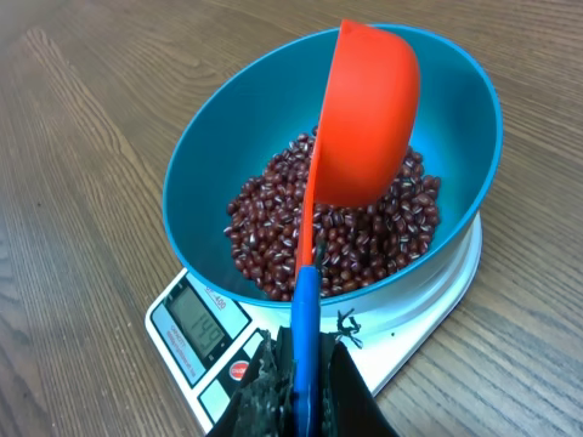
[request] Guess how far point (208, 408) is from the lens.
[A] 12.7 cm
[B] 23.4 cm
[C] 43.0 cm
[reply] [B]
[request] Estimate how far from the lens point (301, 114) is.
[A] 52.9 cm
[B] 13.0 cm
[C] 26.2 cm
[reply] [C]
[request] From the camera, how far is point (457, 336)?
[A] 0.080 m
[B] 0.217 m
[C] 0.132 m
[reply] [B]
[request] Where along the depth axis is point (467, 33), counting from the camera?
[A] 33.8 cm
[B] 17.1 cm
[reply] [A]
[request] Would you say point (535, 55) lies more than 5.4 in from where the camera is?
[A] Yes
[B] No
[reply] [A]
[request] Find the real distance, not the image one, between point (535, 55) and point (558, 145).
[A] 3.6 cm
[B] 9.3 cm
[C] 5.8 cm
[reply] [B]
